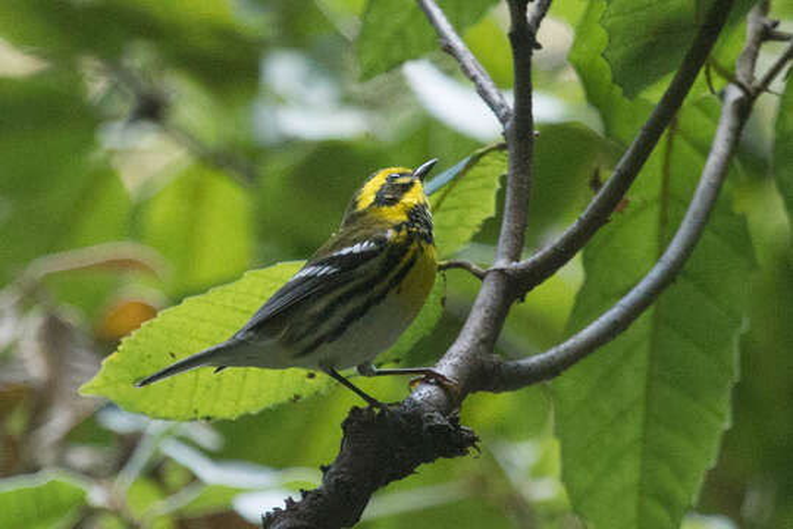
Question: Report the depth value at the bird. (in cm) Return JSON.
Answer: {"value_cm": 46.3}

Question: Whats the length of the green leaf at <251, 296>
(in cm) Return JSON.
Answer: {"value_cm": 14.4}

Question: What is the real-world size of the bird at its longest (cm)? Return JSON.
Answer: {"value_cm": 11.7}

